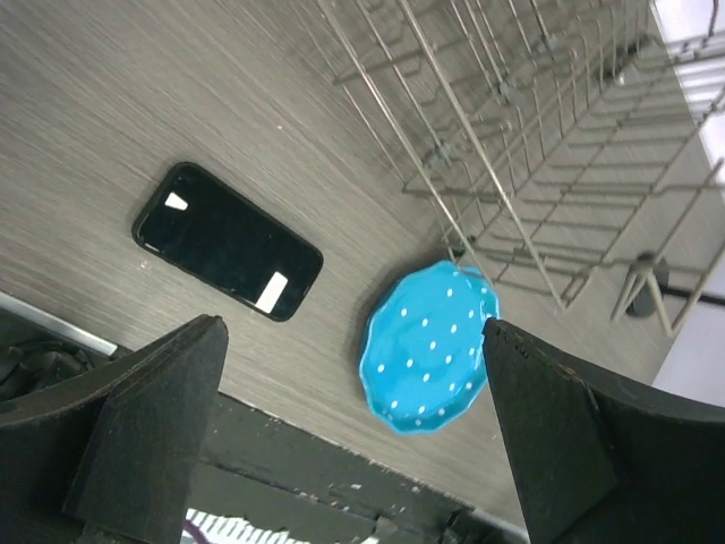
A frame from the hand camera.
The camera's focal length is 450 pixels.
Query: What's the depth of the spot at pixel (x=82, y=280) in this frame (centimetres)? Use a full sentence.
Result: Relative to the camera, the spot at pixel (x=82, y=280) sits at a depth of 31.9 cm.
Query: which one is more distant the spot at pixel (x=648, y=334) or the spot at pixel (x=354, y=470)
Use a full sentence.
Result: For the spot at pixel (x=648, y=334) versus the spot at pixel (x=354, y=470), the deeper object is the spot at pixel (x=648, y=334).
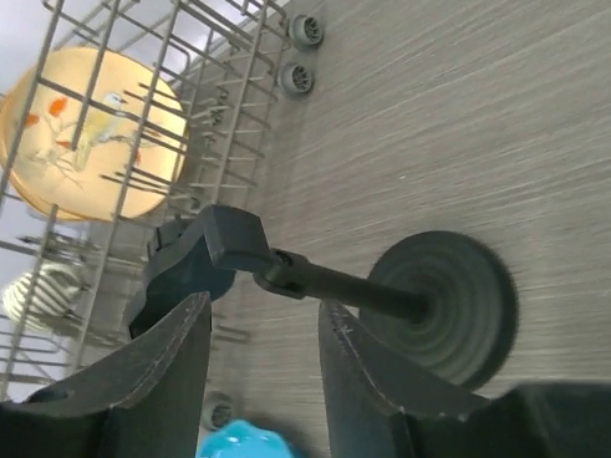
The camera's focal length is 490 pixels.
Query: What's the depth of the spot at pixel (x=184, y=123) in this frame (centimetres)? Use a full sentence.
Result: Relative to the camera, the spot at pixel (x=184, y=123) sits at a depth of 58.5 cm.
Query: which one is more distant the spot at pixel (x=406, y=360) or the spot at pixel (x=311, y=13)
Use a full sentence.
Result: For the spot at pixel (x=406, y=360) versus the spot at pixel (x=311, y=13), the deeper object is the spot at pixel (x=311, y=13).
